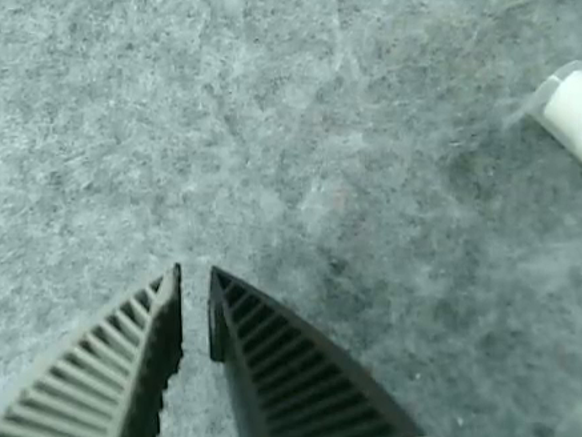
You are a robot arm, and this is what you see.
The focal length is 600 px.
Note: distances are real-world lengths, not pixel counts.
Point 441,77 and point 45,280 sit about 4 inches from each other.
As far as I can tell, point 354,385 is 4 inches from the camera.
The distance separating point 281,288 and point 124,152 is roughly 2 inches.
From the viewpoint of this photo, point 281,288 is 6 inches away.
distance from point 490,197 to point 96,8 is roughly 5 inches
